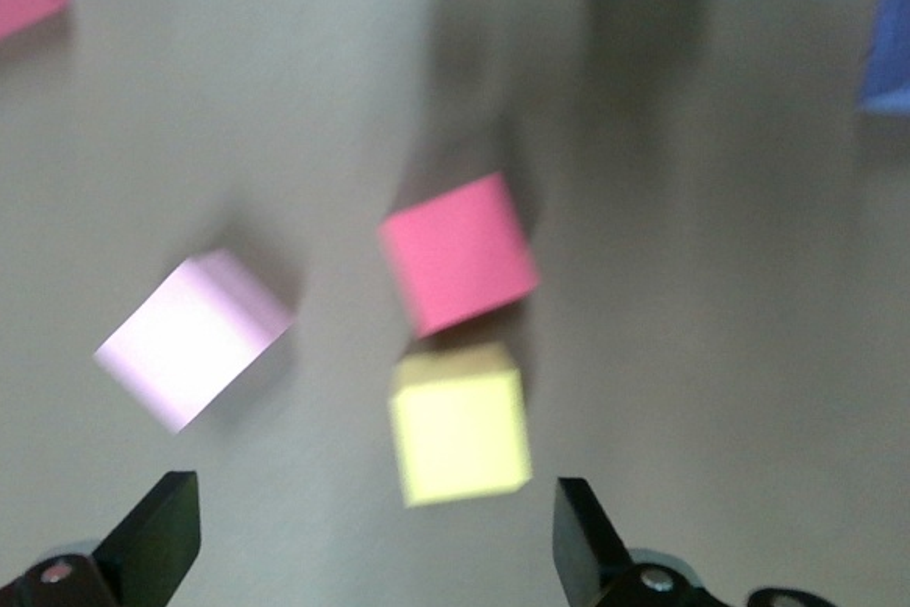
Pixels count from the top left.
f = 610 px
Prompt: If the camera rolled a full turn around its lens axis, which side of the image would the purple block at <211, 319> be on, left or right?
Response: left

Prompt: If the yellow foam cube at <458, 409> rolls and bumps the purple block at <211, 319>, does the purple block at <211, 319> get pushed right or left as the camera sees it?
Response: left

